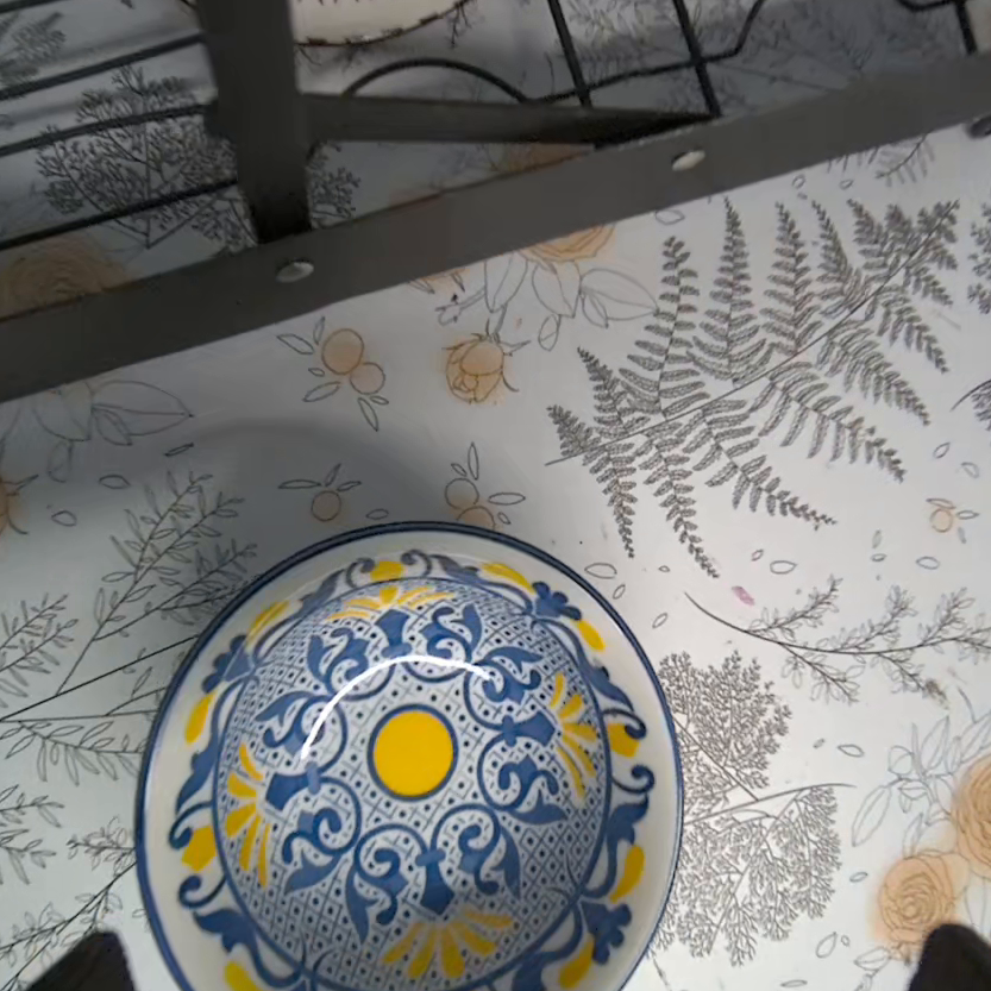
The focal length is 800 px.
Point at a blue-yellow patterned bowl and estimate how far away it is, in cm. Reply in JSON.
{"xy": [412, 754], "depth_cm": 22.1}
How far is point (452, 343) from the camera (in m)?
0.238
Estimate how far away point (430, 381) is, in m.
0.236
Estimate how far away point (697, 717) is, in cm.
24.7
